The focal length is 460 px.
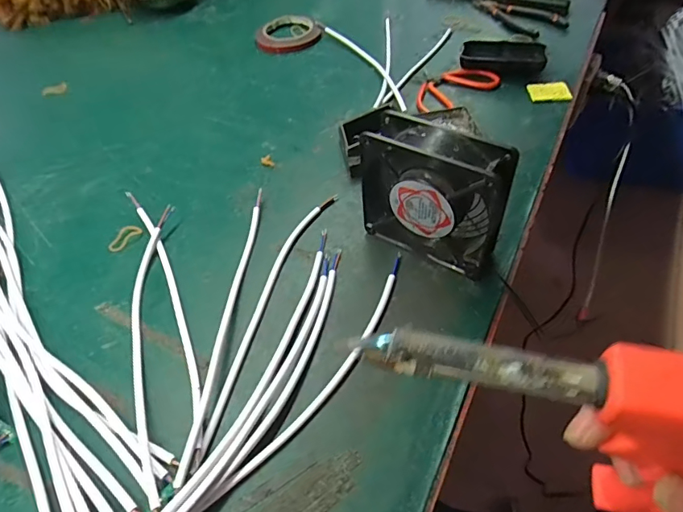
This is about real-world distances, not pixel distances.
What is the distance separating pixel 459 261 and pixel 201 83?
49.3cm

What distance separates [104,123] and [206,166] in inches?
7.99

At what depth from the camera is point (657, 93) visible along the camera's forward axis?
131.9 cm

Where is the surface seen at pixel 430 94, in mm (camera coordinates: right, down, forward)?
(119, -216, 610)

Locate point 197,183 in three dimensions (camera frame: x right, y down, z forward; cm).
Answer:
(-16.7, -8.4, 53.0)

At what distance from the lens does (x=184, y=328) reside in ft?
1.313

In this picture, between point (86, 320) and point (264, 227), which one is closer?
point (86, 320)

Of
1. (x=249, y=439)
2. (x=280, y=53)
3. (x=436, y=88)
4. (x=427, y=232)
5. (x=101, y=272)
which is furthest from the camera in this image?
(x=280, y=53)

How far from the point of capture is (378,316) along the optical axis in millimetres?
395

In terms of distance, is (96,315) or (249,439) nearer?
(249,439)

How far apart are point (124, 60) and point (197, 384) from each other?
635mm

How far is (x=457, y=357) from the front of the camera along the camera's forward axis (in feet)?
0.608

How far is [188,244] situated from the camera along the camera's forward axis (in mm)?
472

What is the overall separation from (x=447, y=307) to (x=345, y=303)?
8.9cm

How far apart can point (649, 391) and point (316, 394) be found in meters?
0.241

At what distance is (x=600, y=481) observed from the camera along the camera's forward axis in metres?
0.266

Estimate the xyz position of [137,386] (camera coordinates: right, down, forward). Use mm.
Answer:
(-162, 104, 362)

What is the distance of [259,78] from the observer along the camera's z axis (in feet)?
2.238

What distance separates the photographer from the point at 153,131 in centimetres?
61.0

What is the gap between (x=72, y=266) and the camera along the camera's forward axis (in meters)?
0.464

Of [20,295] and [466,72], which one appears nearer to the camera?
[20,295]

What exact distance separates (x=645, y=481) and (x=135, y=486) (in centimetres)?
30.5

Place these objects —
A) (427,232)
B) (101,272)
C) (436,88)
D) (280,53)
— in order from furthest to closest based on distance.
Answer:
(280,53)
(436,88)
(101,272)
(427,232)
